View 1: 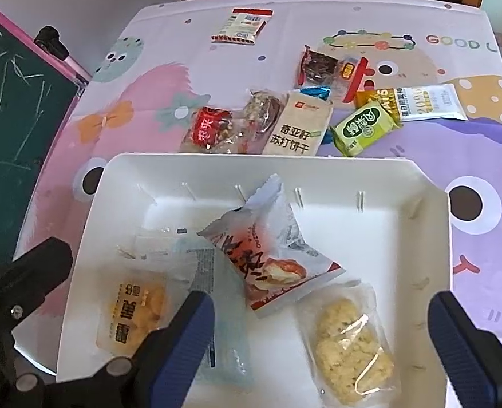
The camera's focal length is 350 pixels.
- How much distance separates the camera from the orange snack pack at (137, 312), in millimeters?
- 276 millimetres.
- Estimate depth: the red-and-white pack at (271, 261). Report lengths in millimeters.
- 271 millimetres.
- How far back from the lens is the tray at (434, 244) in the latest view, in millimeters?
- 245 millimetres.
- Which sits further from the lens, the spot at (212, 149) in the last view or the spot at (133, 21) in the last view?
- The spot at (133, 21) in the last view.
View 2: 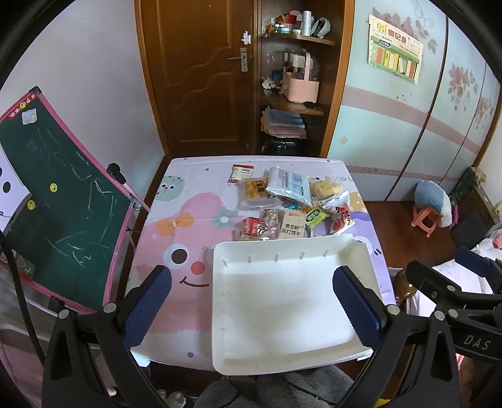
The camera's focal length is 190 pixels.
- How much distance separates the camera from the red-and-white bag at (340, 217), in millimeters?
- 432 millimetres.
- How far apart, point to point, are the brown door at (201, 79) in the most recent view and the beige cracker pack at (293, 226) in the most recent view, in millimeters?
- 1325 millimetres.
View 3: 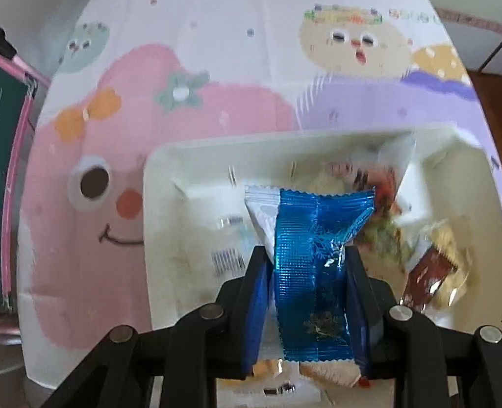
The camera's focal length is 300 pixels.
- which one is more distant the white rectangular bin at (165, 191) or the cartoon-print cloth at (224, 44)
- The cartoon-print cloth.
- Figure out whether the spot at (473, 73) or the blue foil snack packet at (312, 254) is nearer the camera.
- The blue foil snack packet at (312, 254).
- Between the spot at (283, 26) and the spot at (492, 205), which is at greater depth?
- The spot at (283, 26).
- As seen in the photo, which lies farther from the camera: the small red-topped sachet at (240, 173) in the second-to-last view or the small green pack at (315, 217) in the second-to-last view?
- The small red-topped sachet.
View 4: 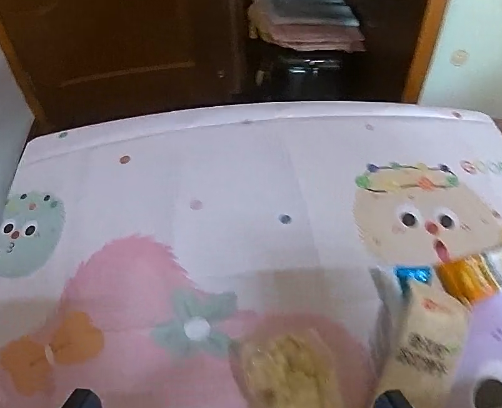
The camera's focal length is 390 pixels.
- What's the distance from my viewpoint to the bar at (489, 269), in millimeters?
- 310 millimetres.
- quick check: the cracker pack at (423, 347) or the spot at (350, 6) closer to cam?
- The cracker pack at (423, 347).
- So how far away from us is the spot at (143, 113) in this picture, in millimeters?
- 1538 millimetres.
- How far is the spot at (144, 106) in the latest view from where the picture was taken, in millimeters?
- 1515 millimetres.
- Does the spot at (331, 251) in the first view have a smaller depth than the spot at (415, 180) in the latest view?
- Yes.
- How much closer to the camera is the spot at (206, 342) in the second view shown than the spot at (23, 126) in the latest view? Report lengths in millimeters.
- 1034 millimetres.
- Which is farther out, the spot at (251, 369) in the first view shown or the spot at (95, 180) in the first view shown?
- The spot at (95, 180) in the first view shown.
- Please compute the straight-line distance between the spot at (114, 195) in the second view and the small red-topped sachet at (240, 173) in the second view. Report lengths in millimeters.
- 494 millimetres.
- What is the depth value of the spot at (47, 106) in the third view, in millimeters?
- 354 millimetres.
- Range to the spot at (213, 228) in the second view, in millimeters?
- 481 millimetres.
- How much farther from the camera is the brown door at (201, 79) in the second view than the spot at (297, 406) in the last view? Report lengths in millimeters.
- 912 millimetres.
